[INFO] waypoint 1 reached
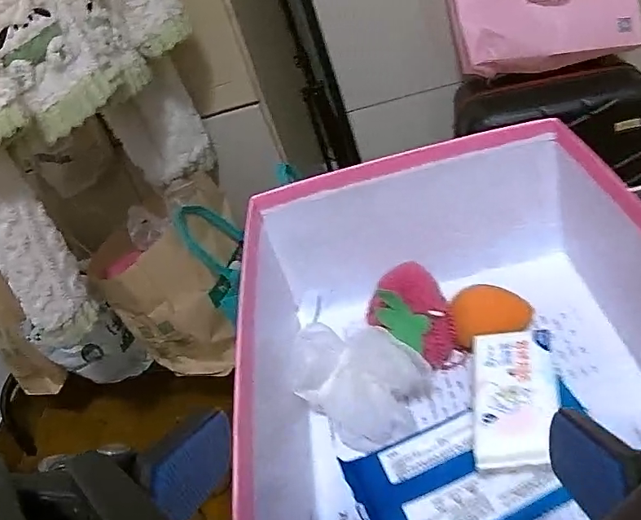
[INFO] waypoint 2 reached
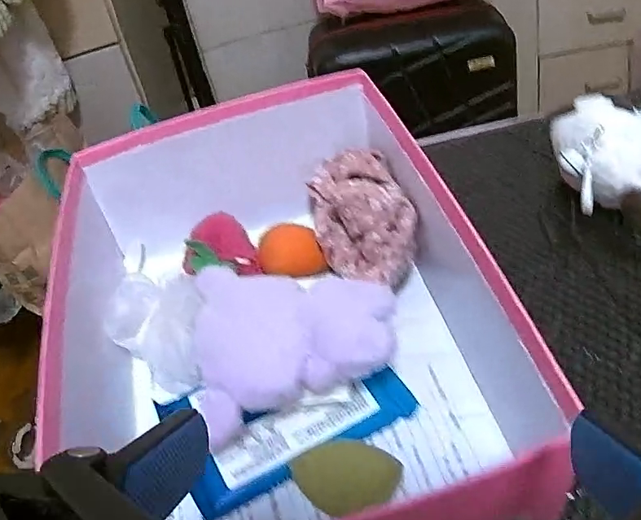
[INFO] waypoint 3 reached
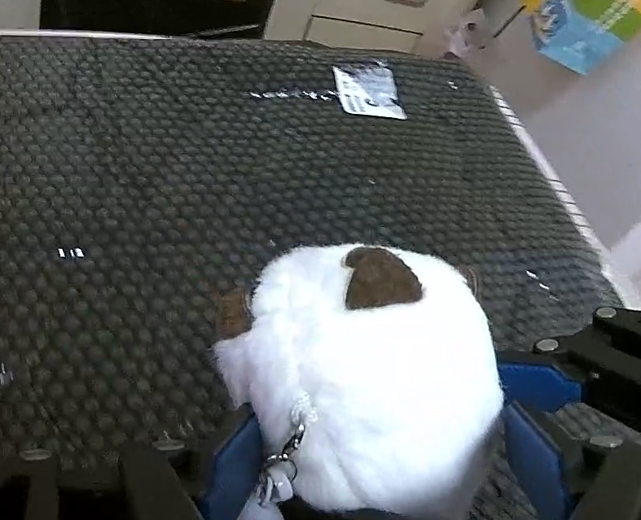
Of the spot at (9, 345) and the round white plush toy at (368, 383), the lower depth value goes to the round white plush toy at (368, 383).
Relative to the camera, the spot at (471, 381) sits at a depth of 13.4cm.
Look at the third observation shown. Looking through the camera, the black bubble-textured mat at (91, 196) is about 25.7cm away.
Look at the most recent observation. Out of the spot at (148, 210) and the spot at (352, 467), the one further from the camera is the spot at (148, 210).
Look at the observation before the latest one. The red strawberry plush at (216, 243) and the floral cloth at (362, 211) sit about 9.5cm from each other.
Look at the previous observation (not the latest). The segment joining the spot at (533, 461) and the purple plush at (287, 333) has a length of 13.5cm.
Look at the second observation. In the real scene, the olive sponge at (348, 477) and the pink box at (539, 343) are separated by 12.3cm, point to point.
